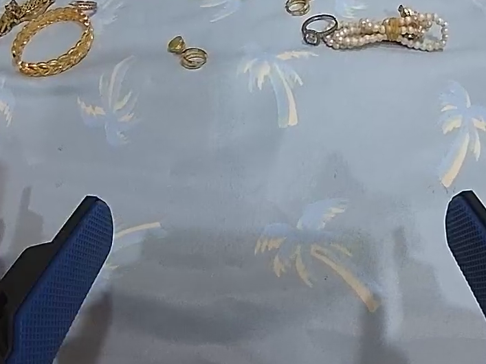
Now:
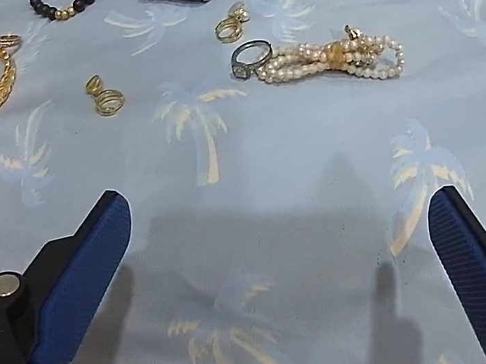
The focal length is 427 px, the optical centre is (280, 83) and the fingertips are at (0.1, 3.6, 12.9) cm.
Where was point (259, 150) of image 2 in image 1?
[330, 100]
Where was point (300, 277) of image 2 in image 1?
[370, 201]
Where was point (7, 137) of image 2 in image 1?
[88, 87]
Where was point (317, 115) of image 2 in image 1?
[377, 75]
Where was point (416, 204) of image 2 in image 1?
[460, 149]
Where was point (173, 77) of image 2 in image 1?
[252, 40]
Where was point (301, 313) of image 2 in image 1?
[372, 232]
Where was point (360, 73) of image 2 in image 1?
[411, 45]
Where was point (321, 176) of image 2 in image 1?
[382, 123]
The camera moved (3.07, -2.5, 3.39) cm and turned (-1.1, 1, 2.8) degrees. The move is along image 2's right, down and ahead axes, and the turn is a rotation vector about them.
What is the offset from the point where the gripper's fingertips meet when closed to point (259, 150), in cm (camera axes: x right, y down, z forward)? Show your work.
In image 1: (330, 100)
Lens distortion: small
Without the rotation = (330, 100) rotated by (1.1, -1, -2.8) degrees = (323, 89)
Parallax in x = 323 - 259 = 64 px
Pixels from centre = 323 - 280 = 43 px
Depth = (focal length * move right - pixels from centre * move ahead) / parallax = (427 * 3.07 - 43 * 3.39) / 64 = (1310.89 - 145.77) / 64 = 1165.12 / 64 = 18.2 cm
Right of the camera = (x - centre x) * depth / focal length = (259 - 280) * 18.2 / 427 = -0.9 cm
Down from the camera = (y - centre y) * depth / focal length = (150 - 83) * 18.2 / 427 = 2.9 cm
Offset = (right, down, depth) - fingertips = (-0.9, 2.9, 18.2) - (0.1, 3.6, 12.9) = (-1.0, -0.7, 5.3) cm
Between the fingers? no
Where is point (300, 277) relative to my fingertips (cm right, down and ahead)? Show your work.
In image 1: (370, 201)
Lens distortion: too large to triangulate
Depth: about 14.4 cm
Right of the camera: about 0.7 cm
Down from the camera: about 7.0 cm
Offset = (right, down, depth) - fingertips = (0.7, 7.0, 14.4) - (0.1, 3.6, 12.9) = (0.6, 3.4, 1.5) cm
Between the fingers? no
